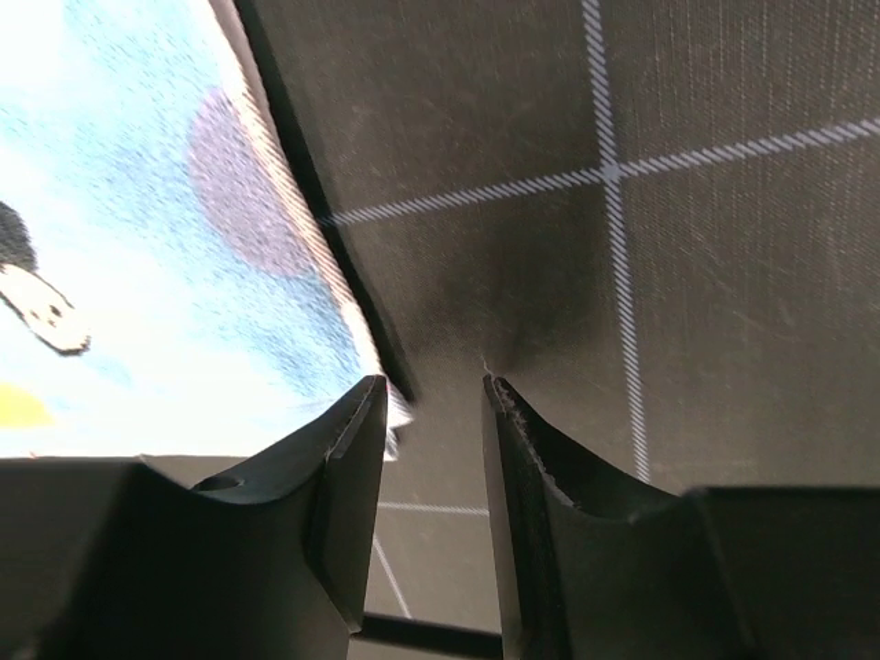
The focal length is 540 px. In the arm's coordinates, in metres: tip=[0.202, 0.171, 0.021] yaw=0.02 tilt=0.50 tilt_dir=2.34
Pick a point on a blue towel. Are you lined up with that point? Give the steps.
Blue towel: at (182, 316)
Going straight down, the gripper lands at: (445, 373)
Offset right in the picture ≈ -0.085 m
Offset up in the picture ≈ 0.009 m
Picture right, in the arm's axes = (cos(yaw), sin(yaw)) = (cos(0.02), sin(0.02)) = (1.000, 0.020)
Picture up, in the arm's axes = (-sin(yaw), cos(yaw)) = (-0.020, 1.000)
Move = offset right × picture right + offset up × picture up = -0.085 × (1.000, 0.020) + 0.009 × (-0.020, 1.000) = (-0.085, 0.007) m
Target = tip + move = (0.202, 0.171) + (-0.085, 0.007) = (0.117, 0.178) m
Length of the move = √((-0.085)² + 0.007²) = 0.085 m
Lined up (within 0.02 m)? 0.085 ≥ 0.02, so no
